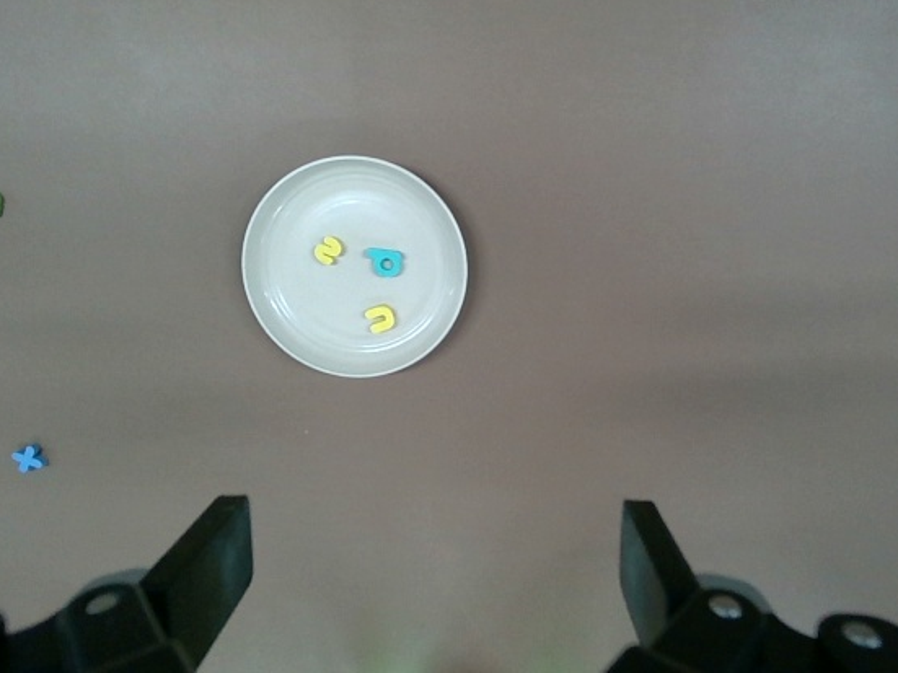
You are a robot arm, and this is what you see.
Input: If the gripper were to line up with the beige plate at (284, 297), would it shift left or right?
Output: Left
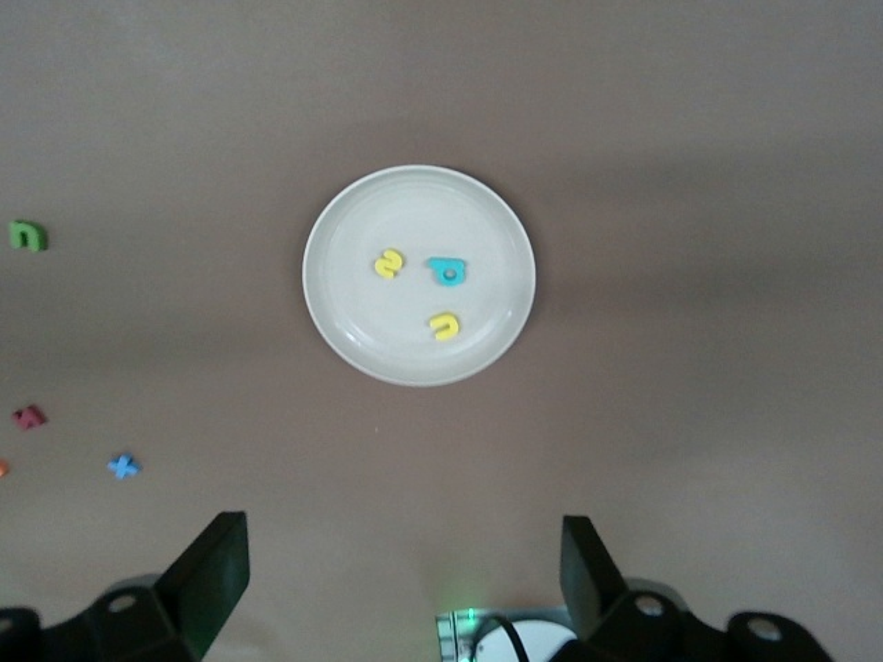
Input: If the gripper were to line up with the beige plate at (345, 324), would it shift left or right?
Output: Left
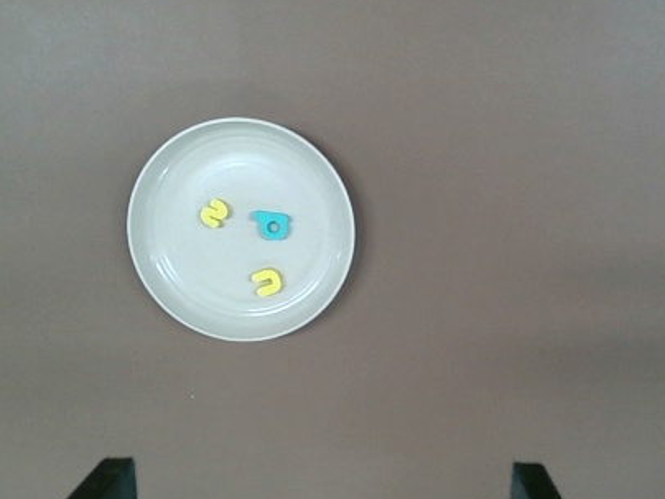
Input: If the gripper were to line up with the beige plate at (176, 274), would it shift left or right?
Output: Left
